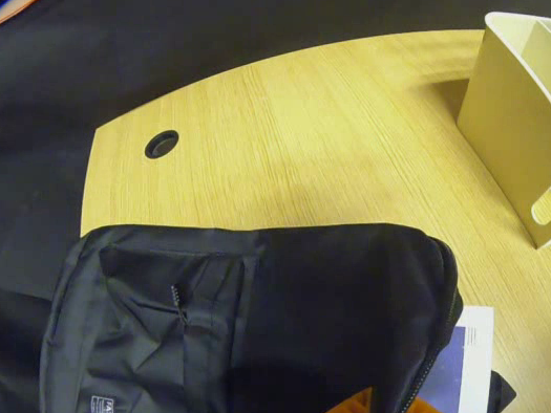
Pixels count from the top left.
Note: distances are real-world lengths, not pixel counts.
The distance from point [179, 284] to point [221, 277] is 42 mm.
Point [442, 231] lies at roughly 317 mm from the camera.
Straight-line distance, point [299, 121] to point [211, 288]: 276 mm.
